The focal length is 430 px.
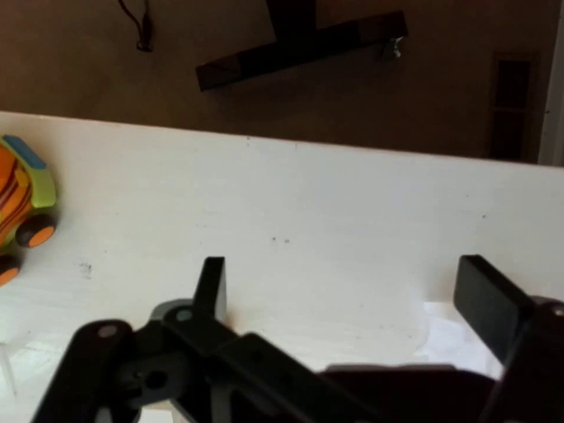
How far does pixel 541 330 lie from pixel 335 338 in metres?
0.210

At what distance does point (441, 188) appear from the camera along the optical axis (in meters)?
0.293

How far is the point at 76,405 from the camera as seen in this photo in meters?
0.082

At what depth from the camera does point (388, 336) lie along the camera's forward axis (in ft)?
0.988

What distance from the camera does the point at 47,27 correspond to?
1.354m

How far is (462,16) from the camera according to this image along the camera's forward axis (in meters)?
1.240

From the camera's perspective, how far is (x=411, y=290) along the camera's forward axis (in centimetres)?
29.8

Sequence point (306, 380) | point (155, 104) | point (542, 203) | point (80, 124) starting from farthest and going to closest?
1. point (155, 104)
2. point (80, 124)
3. point (542, 203)
4. point (306, 380)

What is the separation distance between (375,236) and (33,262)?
0.258 m

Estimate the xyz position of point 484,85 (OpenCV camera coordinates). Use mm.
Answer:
(569, -354, 1242)

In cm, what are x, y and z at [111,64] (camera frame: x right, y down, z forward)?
(-53.7, -46.2, 133.9)

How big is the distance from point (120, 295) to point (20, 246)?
0.079 metres

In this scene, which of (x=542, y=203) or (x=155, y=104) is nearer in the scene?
(x=542, y=203)

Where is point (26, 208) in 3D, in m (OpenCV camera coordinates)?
(-0.177, -0.002, 0.291)

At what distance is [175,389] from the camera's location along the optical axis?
0.114 meters

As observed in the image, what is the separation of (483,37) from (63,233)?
1272mm

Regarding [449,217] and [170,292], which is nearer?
[449,217]

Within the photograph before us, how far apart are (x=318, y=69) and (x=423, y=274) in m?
1.095

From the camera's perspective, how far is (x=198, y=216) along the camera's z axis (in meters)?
0.309

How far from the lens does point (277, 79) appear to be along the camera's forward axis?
1301 mm

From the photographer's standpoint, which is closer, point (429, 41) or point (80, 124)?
point (80, 124)

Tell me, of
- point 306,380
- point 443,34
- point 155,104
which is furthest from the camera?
point 155,104

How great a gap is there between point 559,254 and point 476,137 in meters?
1.059
